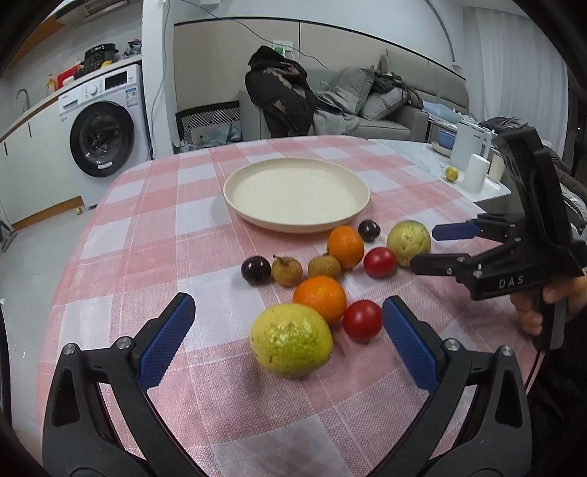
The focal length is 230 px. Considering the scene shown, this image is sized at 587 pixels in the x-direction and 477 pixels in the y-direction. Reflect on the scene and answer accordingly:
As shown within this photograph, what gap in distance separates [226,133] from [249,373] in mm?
2174

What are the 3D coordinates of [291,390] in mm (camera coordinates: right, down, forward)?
(3, 125, 145)

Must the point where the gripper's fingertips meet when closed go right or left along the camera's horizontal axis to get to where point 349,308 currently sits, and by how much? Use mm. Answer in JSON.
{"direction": "right", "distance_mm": 52}

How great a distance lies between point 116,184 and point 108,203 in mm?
97

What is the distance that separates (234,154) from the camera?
1.809 feet

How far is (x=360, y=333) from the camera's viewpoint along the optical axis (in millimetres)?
165

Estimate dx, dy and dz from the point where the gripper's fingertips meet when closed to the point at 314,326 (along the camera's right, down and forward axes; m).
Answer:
(0.018, 0.028, 0.008)

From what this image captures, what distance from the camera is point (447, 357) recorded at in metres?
0.057

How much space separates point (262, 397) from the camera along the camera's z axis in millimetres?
139

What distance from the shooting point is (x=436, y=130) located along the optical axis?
1.301 metres

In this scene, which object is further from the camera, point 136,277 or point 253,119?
point 253,119

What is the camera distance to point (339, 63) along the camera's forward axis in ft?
6.133

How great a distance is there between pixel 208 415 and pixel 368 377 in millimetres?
132

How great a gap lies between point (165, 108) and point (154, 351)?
168.4 centimetres

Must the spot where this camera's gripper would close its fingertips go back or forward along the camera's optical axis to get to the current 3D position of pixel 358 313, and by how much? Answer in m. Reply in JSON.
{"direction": "forward", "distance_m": 0.038}

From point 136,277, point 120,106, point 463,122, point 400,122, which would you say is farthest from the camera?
point 400,122

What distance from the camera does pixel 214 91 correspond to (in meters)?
1.699

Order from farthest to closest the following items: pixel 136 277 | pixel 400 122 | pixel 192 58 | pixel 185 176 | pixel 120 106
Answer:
pixel 400 122
pixel 192 58
pixel 120 106
pixel 185 176
pixel 136 277

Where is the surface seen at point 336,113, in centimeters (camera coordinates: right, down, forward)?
(35.3, -84.6, 146.0)

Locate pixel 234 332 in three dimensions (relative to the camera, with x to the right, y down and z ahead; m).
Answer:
(-0.048, 0.092, 0.186)

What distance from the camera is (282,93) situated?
1224 mm

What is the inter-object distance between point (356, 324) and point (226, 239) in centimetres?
19.4

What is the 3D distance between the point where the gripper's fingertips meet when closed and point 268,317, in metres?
0.030

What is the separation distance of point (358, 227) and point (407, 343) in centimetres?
22.7

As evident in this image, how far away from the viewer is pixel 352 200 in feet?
1.165

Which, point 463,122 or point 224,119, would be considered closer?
point 463,122

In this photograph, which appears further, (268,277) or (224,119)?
(224,119)
